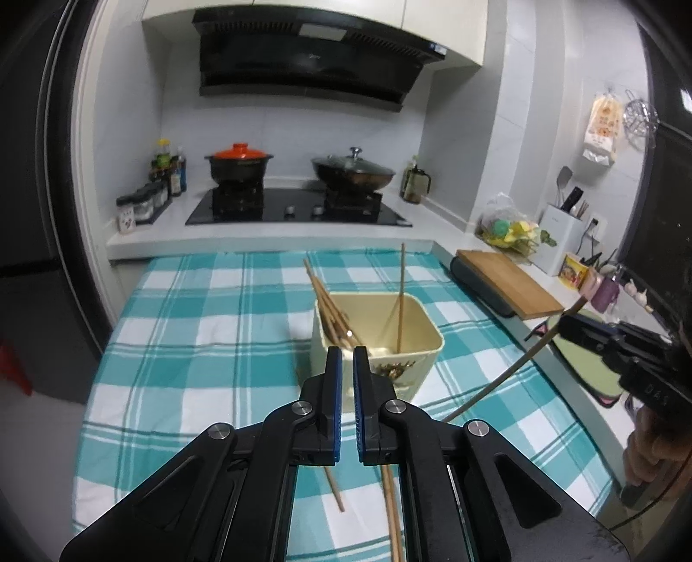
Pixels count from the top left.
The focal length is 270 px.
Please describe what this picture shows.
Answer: The picture shows a kitchen in which black grippers are positioned over a teal and white checked cloth holding a cream container and wooden sticks, with a stove and cookware in the background.
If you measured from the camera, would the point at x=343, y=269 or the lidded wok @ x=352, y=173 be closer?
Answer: the point at x=343, y=269
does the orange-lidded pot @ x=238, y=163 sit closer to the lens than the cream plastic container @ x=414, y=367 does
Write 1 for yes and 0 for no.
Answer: 0
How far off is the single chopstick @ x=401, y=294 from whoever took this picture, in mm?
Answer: roughly 409 mm
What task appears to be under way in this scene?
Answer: Placing wooden sticks into a container.
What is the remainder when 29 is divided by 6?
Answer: The remainder is five.
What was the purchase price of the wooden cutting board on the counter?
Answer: The price of the cutting board cannot be determined from the photo.
